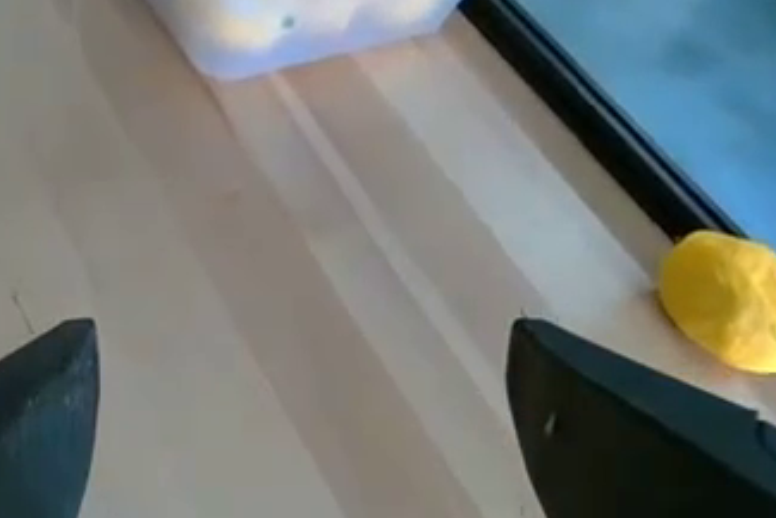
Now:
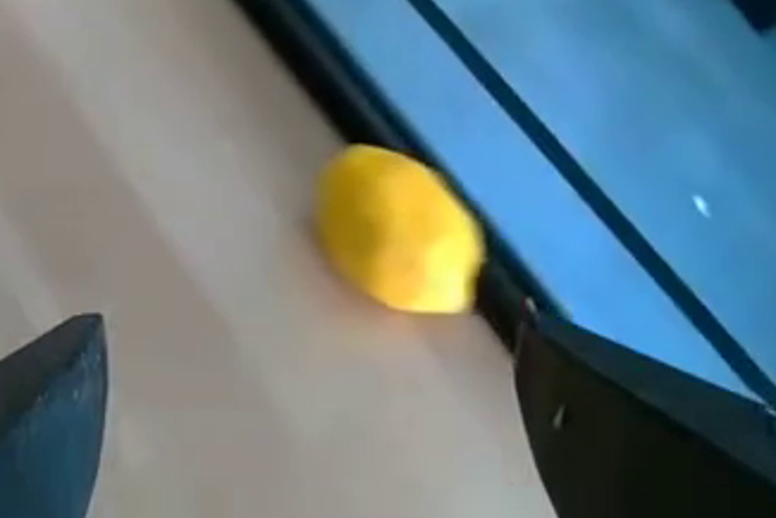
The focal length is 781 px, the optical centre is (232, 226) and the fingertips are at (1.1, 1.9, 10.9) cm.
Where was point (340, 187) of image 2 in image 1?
[692, 264]
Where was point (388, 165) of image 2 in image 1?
[738, 246]
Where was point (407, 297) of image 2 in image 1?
[754, 358]
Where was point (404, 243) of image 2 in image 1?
[761, 309]
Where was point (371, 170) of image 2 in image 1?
[724, 249]
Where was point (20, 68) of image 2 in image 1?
[409, 156]
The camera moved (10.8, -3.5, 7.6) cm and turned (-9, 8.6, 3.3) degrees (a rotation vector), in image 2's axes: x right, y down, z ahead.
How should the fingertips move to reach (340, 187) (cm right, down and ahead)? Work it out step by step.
In image 1: (692, 264)
Lens distortion: small
Corrected for the turn = (692, 264) rotated by (9, -8.6, -3.3) degrees = (546, 121)
Shift in x = 546 - 340 = 206 px
Pixels from centre = 546 - 232 = 314 px
Depth = (focal length * move right - pixels from centre * move ahead) / shift = (781 * 10.8 - 314 * 7.6) / 206 = (8434.8 - 2386.4) / 206 = 6048.4 / 206 = 29.4 cm
Right of the camera = (x - centre x) * depth / focal length = (340 - 232) * 29.4 / 781 = 4.1 cm
Down from the camera = (y - centre y) * depth / focal length = (187 - 226) * 29.4 / 781 = -1.5 cm
Offset = (right, down, depth) - fingertips = (4.1, -1.5, 29.4) - (1.1, 1.9, 10.9) = (3.0, -3.4, 18.5) cm
Would closing now pinch that exact spot? no
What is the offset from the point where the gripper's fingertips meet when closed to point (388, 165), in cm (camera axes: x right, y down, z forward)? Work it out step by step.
In image 1: (738, 246)
Lens distortion: small
Corrected for the turn = (738, 246) rotated by (9, -8.6, -3.3) degrees = (586, 102)
Shift in x = 586 - 388 = 198 px
Pixels from centre = 586 - 232 = 354 px
Depth = (focal length * move right - pixels from centre * move ahead) / shift = (781 * 10.8 - 354 * 7.6) / 198 = (8434.8 - 2690.4) / 198 = 5744.4 / 198 = 29.0 cm
Right of the camera = (x - centre x) * depth / focal length = (388 - 232) * 29.0 / 781 = 5.8 cm
Down from the camera = (y - centre y) * depth / focal length = (165 - 226) * 29.0 / 781 = -2.3 cm
Offset = (right, down, depth) - fingertips = (5.8, -2.3, 29.0) - (1.1, 1.9, 10.9) = (4.7, -4.2, 18.1) cm
Would closing now pinch that exact spot? no
